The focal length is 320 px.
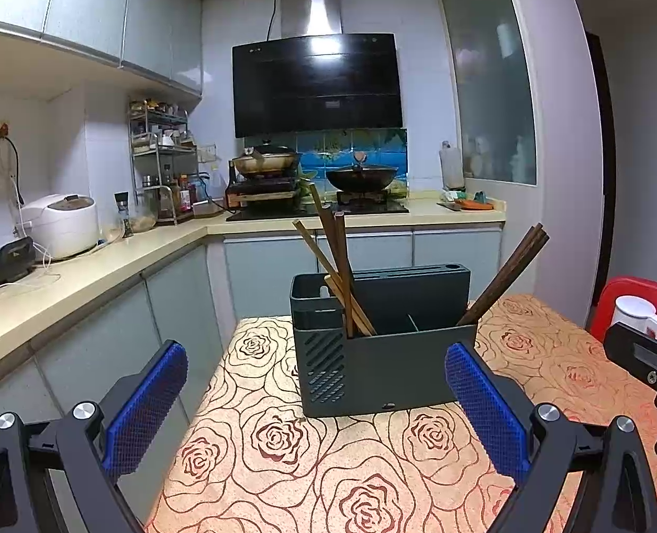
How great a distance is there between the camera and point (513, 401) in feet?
0.236

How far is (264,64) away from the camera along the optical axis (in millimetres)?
1386

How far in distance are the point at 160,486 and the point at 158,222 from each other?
108.4cm

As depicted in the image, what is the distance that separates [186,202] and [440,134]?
137.3cm

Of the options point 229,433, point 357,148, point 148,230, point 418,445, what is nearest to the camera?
point 418,445

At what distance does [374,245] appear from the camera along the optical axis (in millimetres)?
1202

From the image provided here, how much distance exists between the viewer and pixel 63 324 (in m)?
0.476

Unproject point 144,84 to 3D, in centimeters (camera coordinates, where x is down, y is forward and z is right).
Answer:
(-79.3, 108.0, -79.9)

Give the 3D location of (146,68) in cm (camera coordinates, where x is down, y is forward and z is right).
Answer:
(-81.4, 98.9, -74.5)

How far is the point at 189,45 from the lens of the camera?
131.5cm

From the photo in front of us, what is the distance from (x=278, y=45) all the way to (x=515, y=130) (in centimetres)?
119.9

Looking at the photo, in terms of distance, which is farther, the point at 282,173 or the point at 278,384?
the point at 282,173

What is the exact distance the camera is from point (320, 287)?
0.395 metres

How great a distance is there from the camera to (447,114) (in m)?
1.541

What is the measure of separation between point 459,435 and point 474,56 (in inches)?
60.83

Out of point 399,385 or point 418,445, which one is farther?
point 399,385

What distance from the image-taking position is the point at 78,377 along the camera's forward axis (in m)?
0.496

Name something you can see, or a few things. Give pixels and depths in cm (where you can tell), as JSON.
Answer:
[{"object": "rice cooker", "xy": [61, 224], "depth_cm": 74.5}, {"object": "kitchen counter", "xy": [1, 311]}, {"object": "dark grey utensil holder", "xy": [383, 342], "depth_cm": 33.6}, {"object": "rose-patterned table", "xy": [341, 494], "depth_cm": 25.5}]
